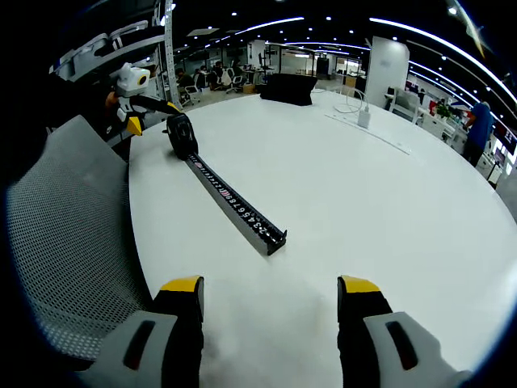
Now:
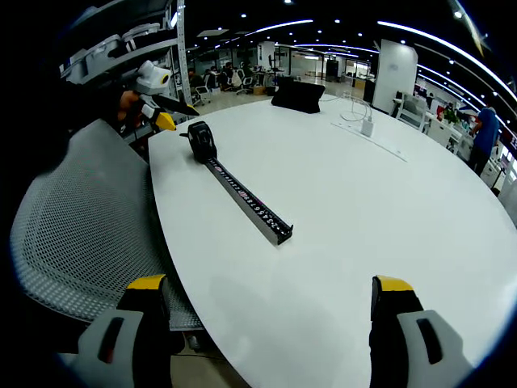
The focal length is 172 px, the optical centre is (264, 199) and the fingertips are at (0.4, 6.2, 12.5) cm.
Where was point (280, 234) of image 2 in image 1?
[270, 243]
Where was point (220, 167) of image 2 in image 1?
[201, 163]
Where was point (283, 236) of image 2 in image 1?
[275, 245]
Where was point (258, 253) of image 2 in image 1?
[245, 265]
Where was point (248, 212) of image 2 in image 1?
[231, 214]
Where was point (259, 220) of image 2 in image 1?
[244, 224]
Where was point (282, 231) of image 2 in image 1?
[273, 238]
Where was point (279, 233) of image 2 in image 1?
[269, 241]
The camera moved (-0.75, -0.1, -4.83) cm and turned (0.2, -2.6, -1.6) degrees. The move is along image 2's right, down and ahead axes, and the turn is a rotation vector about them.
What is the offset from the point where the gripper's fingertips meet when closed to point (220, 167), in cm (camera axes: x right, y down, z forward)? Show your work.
Same point in image 1: (201, 163)
Lens distortion: small
Corrected for the turn = (201, 163) rotated by (-0.2, 2.6, 1.6) degrees = (211, 163)
Parallax in x = 211 - 220 = -9 px, too small to triangulate
Depth: about 33.9 cm
Right of the camera: about -9.0 cm
Down from the camera: about -6.4 cm
Offset = (right, down, depth) - fingertips = (-9.0, -6.4, 33.9) - (0.4, 6.2, 12.5) = (-9.4, -12.6, 21.4) cm
Between the fingers? no
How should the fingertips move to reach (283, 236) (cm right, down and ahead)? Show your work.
Same point in image 1: (275, 245)
Lens distortion: small
Corrected for the turn = (275, 245) rotated by (-0.2, 2.6, 1.6) degrees = (282, 246)
Parallax in y = 246 - 236 = 10 px
Pixels from centre = 246 - 199 = 47 px
Depth = (focal length * move down - pixels from centre * move ahead) / parallax = (172 * (-0.1) - 47 * (-4.83)) / 10 = (-17.2 - (-227.01)) / 10 = 209.81 / 10 = 21.0 cm
Right of the camera: about 2.4 cm
Down from the camera: about 4.7 cm
Offset = (right, down, depth) - fingertips = (2.4, 4.7, 21.0) - (0.4, 6.2, 12.5) = (2.0, -1.5, 8.5) cm
Between the fingers? no
